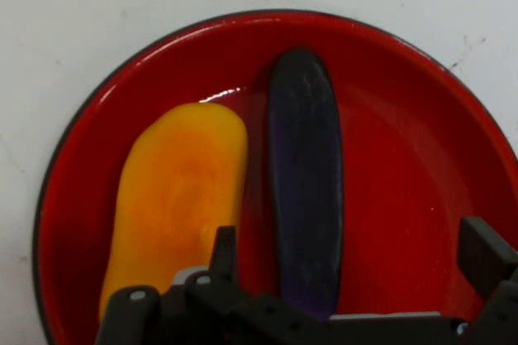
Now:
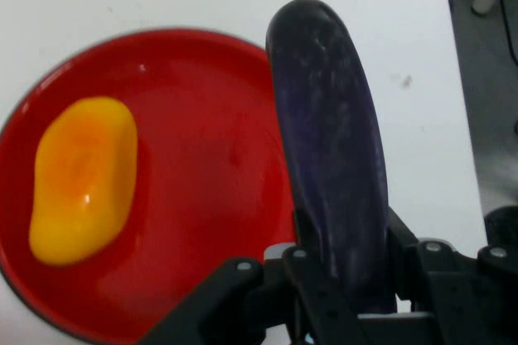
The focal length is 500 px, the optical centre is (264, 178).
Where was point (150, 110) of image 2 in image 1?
[264, 122]
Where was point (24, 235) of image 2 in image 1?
[87, 289]
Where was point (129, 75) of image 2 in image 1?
[243, 71]
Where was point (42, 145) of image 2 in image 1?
[131, 165]
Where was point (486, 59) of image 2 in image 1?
out of view
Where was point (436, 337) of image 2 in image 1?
on the gripper
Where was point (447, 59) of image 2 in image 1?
out of view
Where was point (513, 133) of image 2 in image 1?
out of view
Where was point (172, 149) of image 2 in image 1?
hidden
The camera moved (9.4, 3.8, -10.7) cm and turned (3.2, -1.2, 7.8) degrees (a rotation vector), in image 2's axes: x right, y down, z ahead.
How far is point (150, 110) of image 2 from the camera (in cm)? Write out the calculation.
In image 1: (264, 122)
Lens distortion: small
Corrected for the turn = (264, 122) rotated by (-3.2, 1.2, -7.8) degrees = (269, 150)
Disparity in x = 269 − 150 = 119 px
Pixels from centre = 269 − 264 = 5 px
Depth = (focal length × move right − pixels from centre × move ahead) / disparity = (500 × 9.4 − 5 × (-10.7)) / 119 = (4700 − (-53.5)) / 119 = 4753.5 / 119 = 39.9 cm
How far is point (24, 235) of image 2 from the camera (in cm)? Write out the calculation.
In image 1: (87, 289)
Lens distortion: small
Corrected for the turn = (87, 289) rotated by (-3.2, 1.2, -7.8) degrees = (115, 340)
Disparity in y = 340 − 235 = 105 px
Pixels from centre = 340 − 178 = 162 px
Depth = (focal length × move down − pixels from centre × move ahead) / disparity = (500 × 3.8 − 162 × (-10.7)) / 105 = (1900 − (-1733.4)) / 105 = 3633.4 / 105 = 34.6 cm
